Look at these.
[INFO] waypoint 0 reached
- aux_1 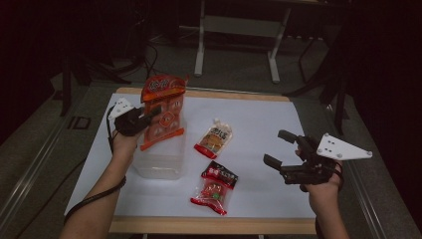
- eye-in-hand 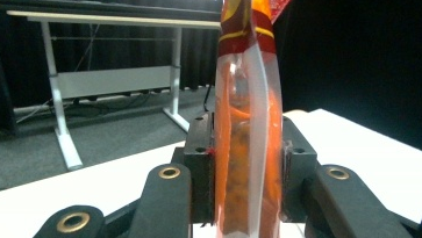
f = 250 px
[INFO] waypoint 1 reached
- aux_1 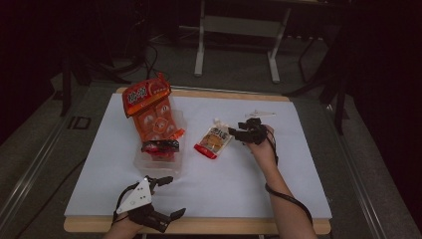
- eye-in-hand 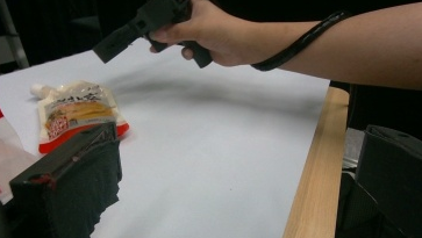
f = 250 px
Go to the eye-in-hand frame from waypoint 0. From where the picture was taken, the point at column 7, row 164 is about 1.292 m away.
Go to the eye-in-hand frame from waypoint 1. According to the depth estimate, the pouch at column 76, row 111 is 0.305 m from the camera.
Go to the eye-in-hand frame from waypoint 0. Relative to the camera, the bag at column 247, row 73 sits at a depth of 0.073 m.
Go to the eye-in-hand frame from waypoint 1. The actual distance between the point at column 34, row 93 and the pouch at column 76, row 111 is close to 0.102 m.
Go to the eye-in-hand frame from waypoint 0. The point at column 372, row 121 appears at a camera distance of 1.161 m.
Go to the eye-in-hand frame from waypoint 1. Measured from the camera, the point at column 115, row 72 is 0.471 m away.
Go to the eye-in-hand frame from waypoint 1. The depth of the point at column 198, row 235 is 0.192 m.
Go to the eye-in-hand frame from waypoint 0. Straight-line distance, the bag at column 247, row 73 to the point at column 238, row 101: 0.009 m.
